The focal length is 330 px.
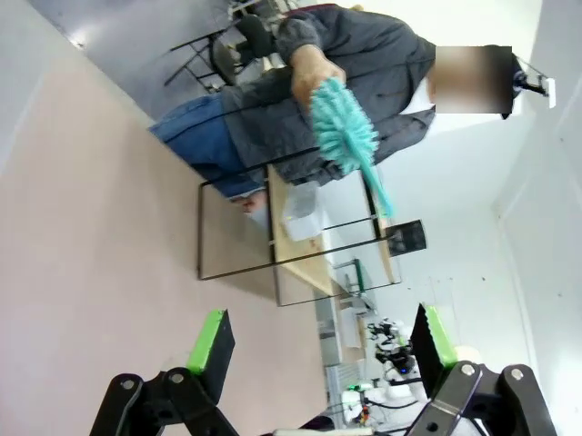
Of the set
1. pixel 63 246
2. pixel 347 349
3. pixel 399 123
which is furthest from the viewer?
pixel 347 349

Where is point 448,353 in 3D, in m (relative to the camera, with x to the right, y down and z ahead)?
(0.052, 0.043, 0.095)

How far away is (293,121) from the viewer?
0.854 meters

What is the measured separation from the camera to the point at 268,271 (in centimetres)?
93.9

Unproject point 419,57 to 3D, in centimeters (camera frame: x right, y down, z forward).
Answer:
(36.6, -47.6, 81.4)

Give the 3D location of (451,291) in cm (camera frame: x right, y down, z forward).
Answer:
(178.5, 75.8, 334.5)

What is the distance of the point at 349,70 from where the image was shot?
0.814 metres

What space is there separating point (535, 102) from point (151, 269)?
8.901 feet

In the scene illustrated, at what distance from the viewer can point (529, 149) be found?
222.6 centimetres

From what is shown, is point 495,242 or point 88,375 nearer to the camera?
point 88,375

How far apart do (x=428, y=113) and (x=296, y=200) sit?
1.831 ft

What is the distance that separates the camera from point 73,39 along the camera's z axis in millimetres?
1309

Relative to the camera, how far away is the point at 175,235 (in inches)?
21.88

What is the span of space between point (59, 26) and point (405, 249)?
1.919 metres

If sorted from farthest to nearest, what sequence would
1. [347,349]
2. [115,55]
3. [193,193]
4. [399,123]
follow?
1. [347,349]
2. [115,55]
3. [399,123]
4. [193,193]

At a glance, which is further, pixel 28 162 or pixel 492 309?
pixel 492 309

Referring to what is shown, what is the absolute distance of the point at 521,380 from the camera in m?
0.072

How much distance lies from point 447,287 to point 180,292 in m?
3.499

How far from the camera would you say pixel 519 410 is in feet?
0.207

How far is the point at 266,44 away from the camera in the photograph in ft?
8.438

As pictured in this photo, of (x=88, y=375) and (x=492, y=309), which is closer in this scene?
(x=88, y=375)

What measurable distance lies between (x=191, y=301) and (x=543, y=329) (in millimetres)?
3373

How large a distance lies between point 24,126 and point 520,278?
3.917 metres
